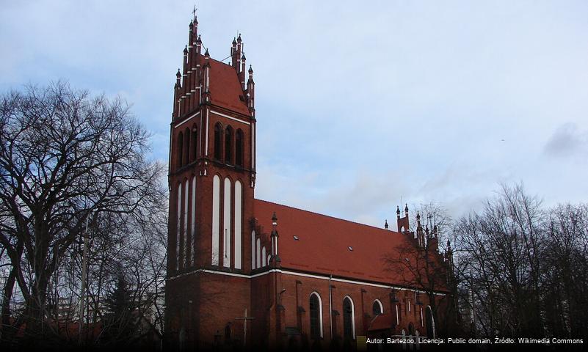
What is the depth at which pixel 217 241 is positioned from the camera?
1780 inches

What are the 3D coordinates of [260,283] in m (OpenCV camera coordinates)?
(-2.43, 7.89, 45.16)

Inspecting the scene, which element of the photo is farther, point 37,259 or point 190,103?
point 190,103

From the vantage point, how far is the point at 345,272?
166 ft

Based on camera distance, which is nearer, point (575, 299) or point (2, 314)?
point (2, 314)

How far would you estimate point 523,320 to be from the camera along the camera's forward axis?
122 ft

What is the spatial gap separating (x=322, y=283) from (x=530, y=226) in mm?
15985

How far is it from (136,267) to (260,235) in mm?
19671

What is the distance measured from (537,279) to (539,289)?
2.33 ft

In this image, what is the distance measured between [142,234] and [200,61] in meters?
24.4

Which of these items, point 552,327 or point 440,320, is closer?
point 552,327

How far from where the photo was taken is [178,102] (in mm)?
51375

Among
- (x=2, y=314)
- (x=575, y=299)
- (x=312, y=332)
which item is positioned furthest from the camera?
(x=312, y=332)

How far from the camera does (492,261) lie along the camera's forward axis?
40375mm

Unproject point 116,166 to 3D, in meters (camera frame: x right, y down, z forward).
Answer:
(-8.67, -0.45, 30.02)

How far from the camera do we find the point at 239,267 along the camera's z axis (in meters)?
45.9

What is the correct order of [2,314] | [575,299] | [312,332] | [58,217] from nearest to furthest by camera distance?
[2,314] < [58,217] < [575,299] < [312,332]

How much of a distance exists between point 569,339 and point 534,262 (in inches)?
193

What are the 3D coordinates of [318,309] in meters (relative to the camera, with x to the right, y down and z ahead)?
(1.86, 10.28, 47.19)

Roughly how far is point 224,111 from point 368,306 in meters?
19.8

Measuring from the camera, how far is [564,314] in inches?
1647

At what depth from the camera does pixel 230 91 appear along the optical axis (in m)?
51.0

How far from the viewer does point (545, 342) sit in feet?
115
